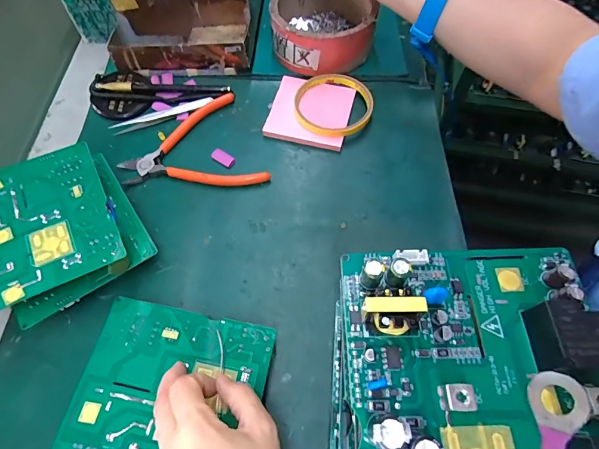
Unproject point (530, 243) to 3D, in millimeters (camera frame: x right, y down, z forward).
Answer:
(667, 54, 1057)

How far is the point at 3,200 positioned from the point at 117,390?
0.19 meters

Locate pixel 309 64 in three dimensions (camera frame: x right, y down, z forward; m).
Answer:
(0.011, -0.183, 0.411)

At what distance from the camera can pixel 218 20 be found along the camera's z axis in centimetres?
41.6

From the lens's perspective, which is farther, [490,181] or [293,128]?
[490,181]

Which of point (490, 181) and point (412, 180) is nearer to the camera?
point (412, 180)

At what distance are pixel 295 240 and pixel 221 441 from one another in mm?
180

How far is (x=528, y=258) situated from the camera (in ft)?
0.61

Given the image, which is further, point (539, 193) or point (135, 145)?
point (539, 193)

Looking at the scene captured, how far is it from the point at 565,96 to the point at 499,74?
0.07m

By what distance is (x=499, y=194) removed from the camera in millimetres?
952

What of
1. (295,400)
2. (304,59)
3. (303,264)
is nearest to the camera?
(295,400)

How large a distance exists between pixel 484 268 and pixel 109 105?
0.41m

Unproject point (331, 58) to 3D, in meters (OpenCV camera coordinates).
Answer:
(0.036, -0.187, 0.407)

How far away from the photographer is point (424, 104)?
40.8 cm

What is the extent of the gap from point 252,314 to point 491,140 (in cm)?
80.1

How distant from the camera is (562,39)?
32.0 cm

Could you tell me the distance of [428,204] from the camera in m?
0.34

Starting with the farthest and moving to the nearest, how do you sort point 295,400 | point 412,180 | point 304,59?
point 304,59, point 412,180, point 295,400

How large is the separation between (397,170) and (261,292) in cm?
18.5

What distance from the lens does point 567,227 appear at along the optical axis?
0.98 m

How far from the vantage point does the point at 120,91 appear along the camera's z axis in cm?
39.8

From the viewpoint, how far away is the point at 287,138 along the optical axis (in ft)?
1.25
